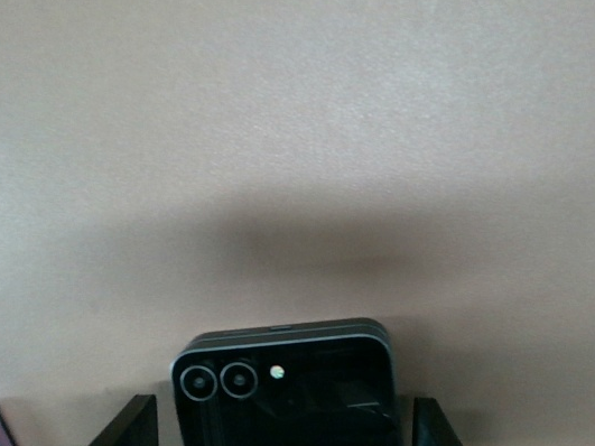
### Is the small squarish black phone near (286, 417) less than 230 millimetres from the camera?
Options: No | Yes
Yes

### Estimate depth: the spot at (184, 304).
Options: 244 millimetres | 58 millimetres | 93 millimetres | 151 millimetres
151 millimetres

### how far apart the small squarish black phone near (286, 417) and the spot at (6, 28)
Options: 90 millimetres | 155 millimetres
155 millimetres

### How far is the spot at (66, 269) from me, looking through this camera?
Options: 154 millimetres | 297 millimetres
154 millimetres

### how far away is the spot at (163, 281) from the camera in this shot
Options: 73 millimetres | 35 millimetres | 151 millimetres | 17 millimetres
151 millimetres

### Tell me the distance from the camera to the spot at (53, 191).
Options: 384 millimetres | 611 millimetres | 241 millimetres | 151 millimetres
151 millimetres

